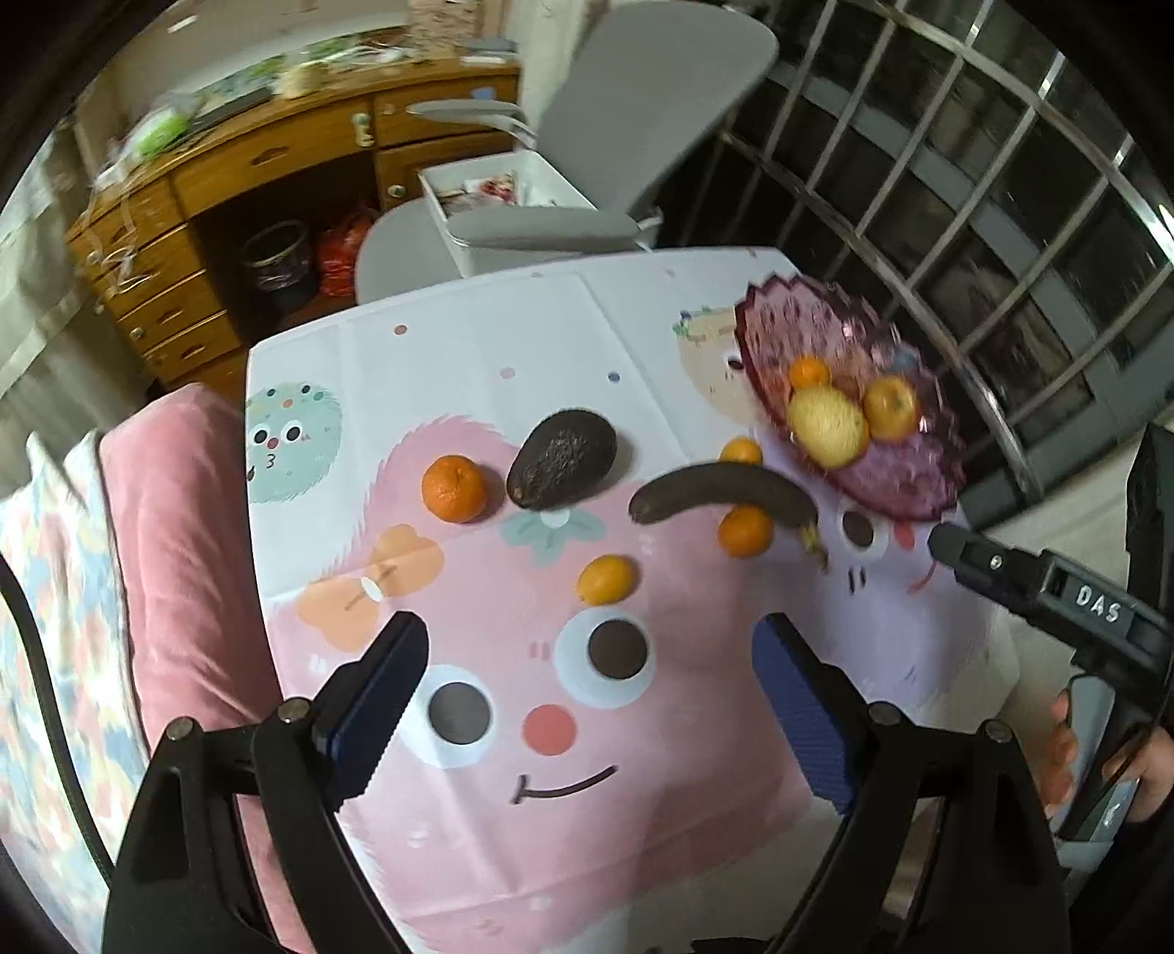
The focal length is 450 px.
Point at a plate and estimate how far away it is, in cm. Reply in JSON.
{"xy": [789, 319], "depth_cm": 39.5}
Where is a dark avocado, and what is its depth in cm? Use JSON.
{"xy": [564, 459], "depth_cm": 28.2}
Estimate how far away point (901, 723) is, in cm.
6.5
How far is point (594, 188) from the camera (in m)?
0.611
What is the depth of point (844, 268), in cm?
54.6
